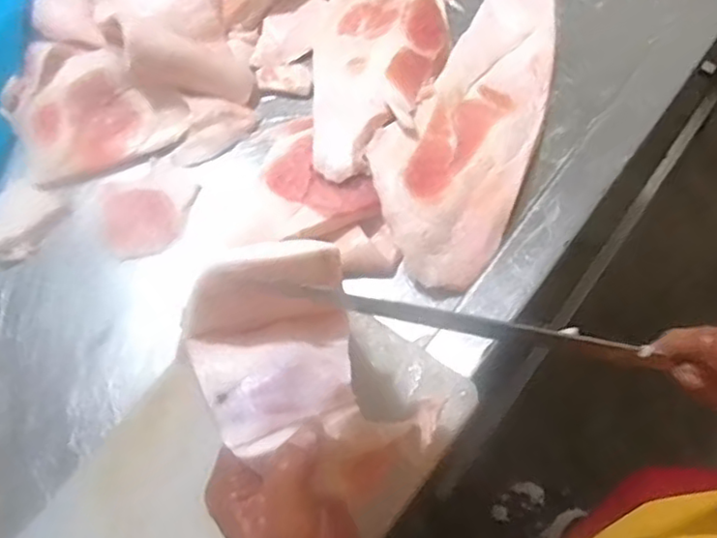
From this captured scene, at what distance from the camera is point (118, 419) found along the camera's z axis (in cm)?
60.1

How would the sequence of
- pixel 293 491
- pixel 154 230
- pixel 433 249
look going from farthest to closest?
pixel 154 230 → pixel 433 249 → pixel 293 491

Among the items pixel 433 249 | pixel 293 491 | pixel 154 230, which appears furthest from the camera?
pixel 154 230

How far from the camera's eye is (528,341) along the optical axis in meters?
1.177

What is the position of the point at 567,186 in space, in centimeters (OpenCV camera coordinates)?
(19.9, -7.8, 59.8)

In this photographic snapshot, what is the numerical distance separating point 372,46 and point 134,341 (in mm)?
355

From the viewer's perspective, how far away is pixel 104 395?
2.003 feet

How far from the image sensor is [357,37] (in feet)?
2.212

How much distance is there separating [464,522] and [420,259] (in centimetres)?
79.3

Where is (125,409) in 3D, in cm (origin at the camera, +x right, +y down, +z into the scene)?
(-19.6, 12.3, 60.3)

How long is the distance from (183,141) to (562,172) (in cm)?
37.4

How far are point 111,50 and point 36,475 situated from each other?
398mm

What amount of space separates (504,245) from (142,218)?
345 mm

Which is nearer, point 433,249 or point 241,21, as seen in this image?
point 433,249

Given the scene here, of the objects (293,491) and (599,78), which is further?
(599,78)

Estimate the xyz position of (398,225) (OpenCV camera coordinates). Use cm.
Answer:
(3.8, -3.7, 57.5)

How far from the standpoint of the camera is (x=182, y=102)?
686 millimetres

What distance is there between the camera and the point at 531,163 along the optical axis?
24.47 inches

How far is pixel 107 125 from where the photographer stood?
689mm

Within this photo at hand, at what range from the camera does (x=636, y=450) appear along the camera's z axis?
113.6 centimetres

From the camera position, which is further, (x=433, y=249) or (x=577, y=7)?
(x=577, y=7)

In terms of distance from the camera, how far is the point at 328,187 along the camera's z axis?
60.0cm

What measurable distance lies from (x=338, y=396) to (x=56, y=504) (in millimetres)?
344
